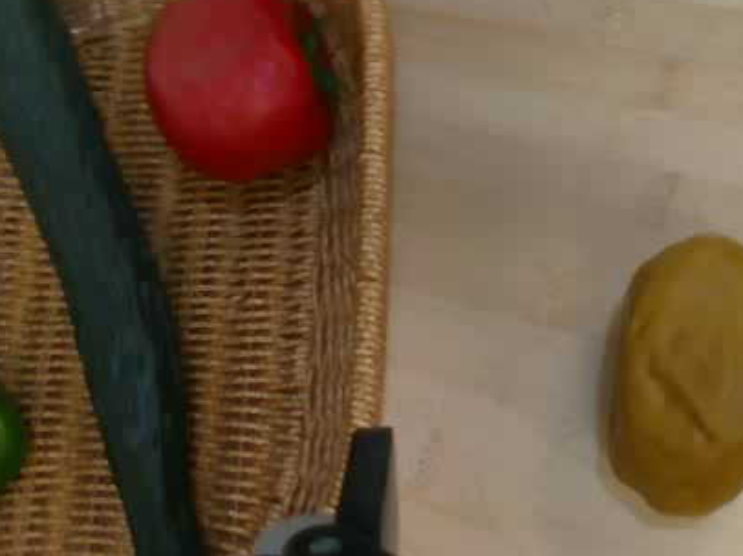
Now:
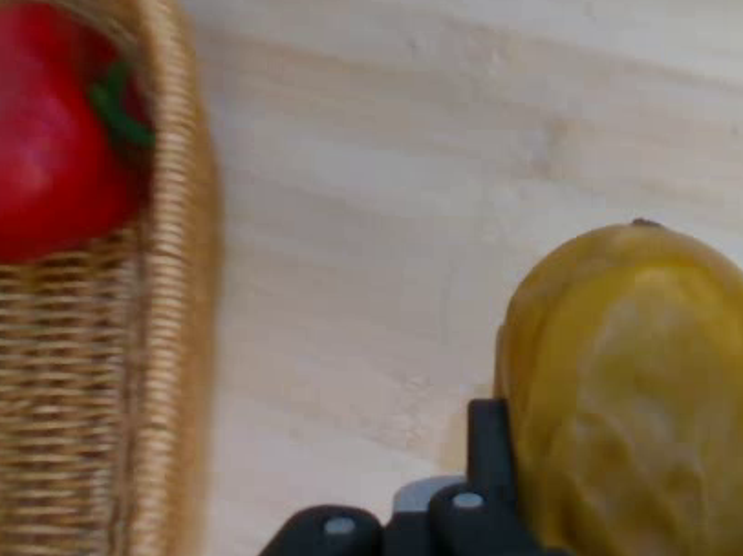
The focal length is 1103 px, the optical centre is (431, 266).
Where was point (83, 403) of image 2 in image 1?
[283, 296]
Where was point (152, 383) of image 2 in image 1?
[364, 243]
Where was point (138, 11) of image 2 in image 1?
out of view
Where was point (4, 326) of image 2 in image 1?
[218, 239]
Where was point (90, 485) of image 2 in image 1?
[292, 359]
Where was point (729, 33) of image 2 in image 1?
out of view
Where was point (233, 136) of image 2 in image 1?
[398, 86]
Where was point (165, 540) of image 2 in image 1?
[378, 360]
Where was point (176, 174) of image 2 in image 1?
[376, 90]
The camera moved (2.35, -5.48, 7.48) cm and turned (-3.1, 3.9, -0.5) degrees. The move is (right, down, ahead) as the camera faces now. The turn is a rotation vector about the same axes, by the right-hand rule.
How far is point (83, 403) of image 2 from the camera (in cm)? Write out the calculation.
Same point in image 1: (283, 296)
Lens distortion: small
Corrected for the turn = (283, 296) rotated by (3.1, -3.9, 0.5) degrees = (206, 235)
Disparity in y = 235 - 403 = -168 px
Pixels from centre = 235 - 266 = -31 px
Depth = (focal length * move down - pixels from centre * move ahead) / disparity = (1103 * (-5.48) - (-31) * 7.48) / (-168) = (-6044.44 - (-231.88)) / (-168) = -5812.56 / (-168) = 34.6 cm
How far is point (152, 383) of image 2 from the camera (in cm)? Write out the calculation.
Same point in image 1: (364, 243)
Lens distortion: small
Corrected for the turn = (364, 243) rotated by (3.1, -3.9, 0.5) degrees = (288, 182)
Disparity in y = 182 - 383 = -201 px
Pixels from centre = 182 - 266 = -84 px
Depth = (focal length * move down - pixels from centre * move ahead) / disparity = (1103 * (-5.48) - (-84) * 7.48) / (-201) = (-6044.44 - (-628.32)) / (-201) = -5416.12 / (-201) = 26.9 cm
